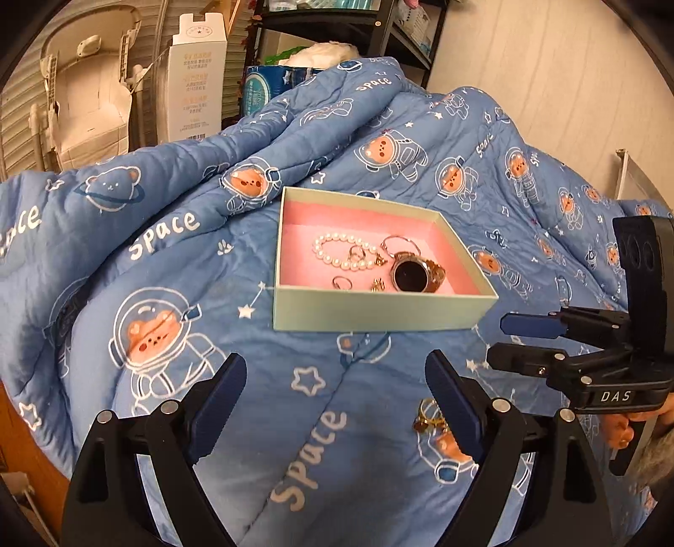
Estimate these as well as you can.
Depth comparison between the surface at (318,148) and the surface at (170,306): which is farther? Answer: The surface at (318,148), by depth.
Determine whether the surface at (543,311) is positioned at a distance of less than 20 centimeters from the camera. Yes or no? Answer: No
Which is further off, the surface at (252,321) or the surface at (407,178)? Answer: Farther: the surface at (407,178)
Roughly how far is the surface at (318,148) from the surface at (543,311) in the actual scene? Answer: About 39.5 centimeters apart.
What's the distance to the surface at (303,388) from the camera position? Answer: Close to 16.3 centimeters.
What's the as-the-crow-flies distance from the surface at (407,178) to the surface at (303,388)? Answer: They're about 34.1 centimeters apart.
Find the depth of the surface at (456,165). Answer: Somewhere near 37.9 centimeters.
